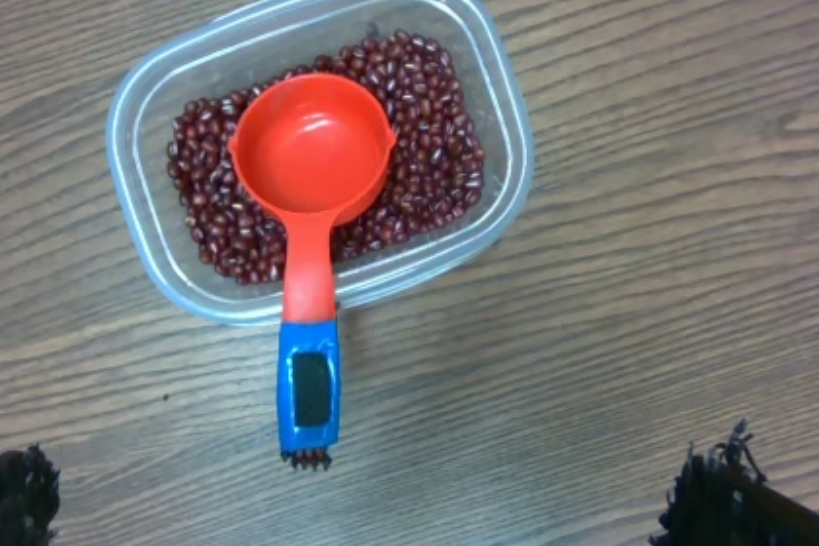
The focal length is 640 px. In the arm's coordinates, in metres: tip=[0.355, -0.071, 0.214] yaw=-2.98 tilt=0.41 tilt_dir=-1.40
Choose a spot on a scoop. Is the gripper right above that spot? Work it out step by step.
Scoop: pixel (311, 147)
Spot straight below the gripper: (373, 314)
Offset right in the picture ~ -0.027 m
Offset up in the picture ~ 0.077 m
Picture right, in the arm's axes = (cos(yaw), sin(yaw)) = (cos(-2.98), sin(-2.98)) = (-0.987, -0.161)
Picture up, in the arm's axes = (-sin(yaw), cos(yaw)) = (0.161, -0.987)
Move = offset right * picture right + offset up * picture up = -0.027 * (-0.987, -0.161) + 0.077 * (0.161, -0.987) = (0.039, -0.072) m
Target = tip + move = (0.355, -0.071) + (0.039, -0.072) = (0.394, -0.143) m
Length of the move = sqrt(0.039**2 + (-0.072)**2) = 0.082 m
Lined up (within 0.02 m)? 0.082 >= 0.02, so no
